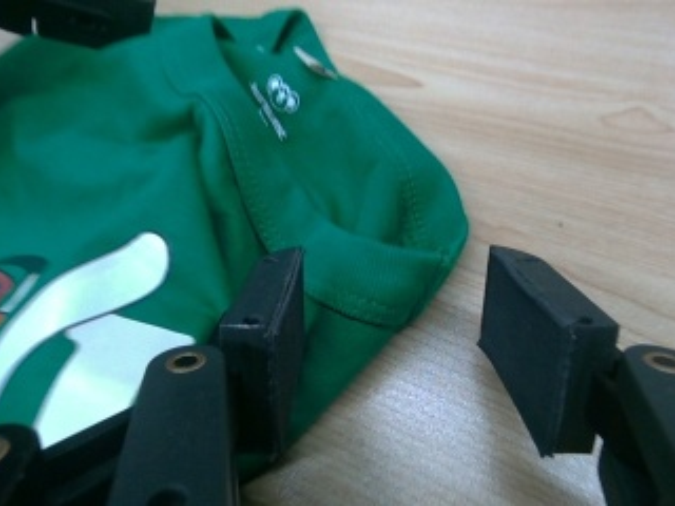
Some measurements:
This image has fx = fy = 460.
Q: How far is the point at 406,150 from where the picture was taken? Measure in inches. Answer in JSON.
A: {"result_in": 5.6}
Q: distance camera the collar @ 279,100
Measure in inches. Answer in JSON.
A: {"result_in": 6.6}
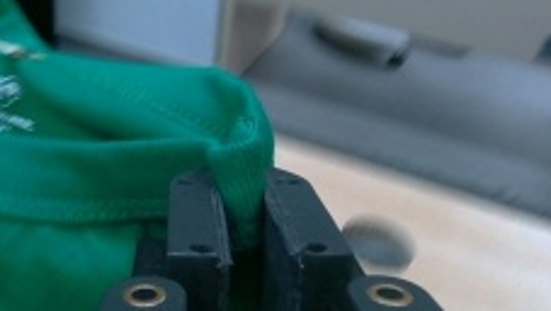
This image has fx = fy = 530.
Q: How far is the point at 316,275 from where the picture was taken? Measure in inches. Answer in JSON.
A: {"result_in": 3.0}
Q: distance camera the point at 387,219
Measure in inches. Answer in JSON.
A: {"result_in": 15.5}
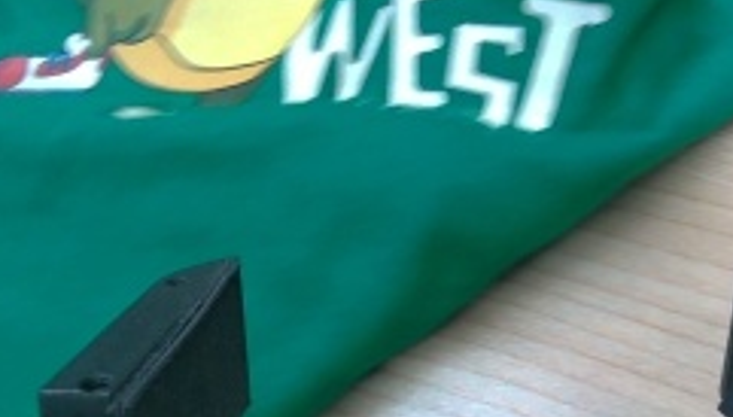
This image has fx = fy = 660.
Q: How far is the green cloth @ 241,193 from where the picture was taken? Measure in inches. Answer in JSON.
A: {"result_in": 6.1}
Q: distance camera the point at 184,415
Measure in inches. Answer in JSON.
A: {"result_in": 2.9}
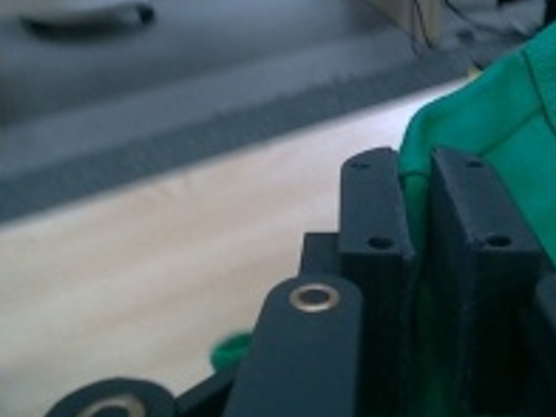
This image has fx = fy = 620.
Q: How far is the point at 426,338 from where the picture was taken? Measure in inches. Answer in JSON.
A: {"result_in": 3.7}
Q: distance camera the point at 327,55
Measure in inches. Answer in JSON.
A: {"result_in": 63.3}
